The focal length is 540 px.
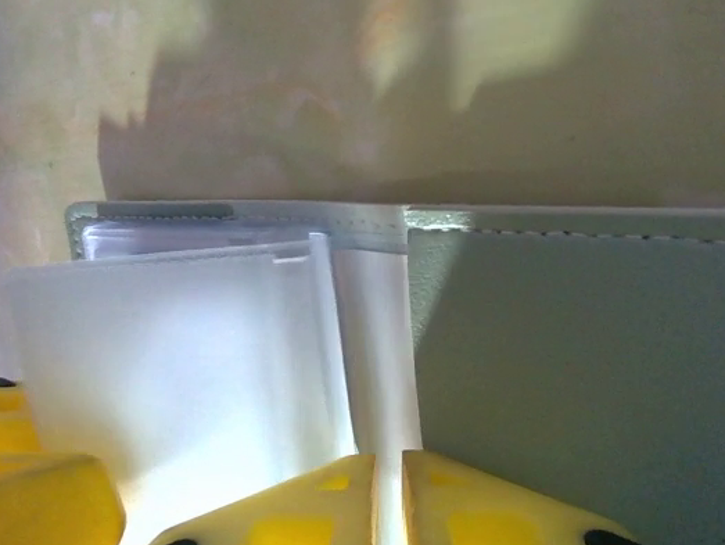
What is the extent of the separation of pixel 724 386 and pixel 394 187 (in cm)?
5.2

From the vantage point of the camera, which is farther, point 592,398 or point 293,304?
point 293,304

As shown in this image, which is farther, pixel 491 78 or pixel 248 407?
pixel 248 407

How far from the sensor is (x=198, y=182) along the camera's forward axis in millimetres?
115

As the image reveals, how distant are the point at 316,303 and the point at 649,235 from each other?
5.4 cm

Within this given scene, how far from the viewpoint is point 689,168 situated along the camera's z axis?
2.39 inches

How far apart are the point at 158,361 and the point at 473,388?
5.3 cm

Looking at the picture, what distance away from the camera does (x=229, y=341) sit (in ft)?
0.308

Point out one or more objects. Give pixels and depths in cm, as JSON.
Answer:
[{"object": "bare grey panel", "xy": [612, 377], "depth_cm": 6.6}]

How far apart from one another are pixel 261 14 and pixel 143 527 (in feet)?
0.308

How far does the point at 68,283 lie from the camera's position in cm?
8.7

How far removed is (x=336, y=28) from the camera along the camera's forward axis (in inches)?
3.35

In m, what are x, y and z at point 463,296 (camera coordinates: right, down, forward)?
(0.014, 0.003, 0.076)

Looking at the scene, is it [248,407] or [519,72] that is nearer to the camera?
[519,72]

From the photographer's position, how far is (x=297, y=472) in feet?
0.333

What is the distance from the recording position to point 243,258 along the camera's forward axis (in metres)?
0.092

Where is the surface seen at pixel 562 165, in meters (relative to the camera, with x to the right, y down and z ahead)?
(0.026, -0.014, 0.069)

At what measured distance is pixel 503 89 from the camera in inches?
2.81
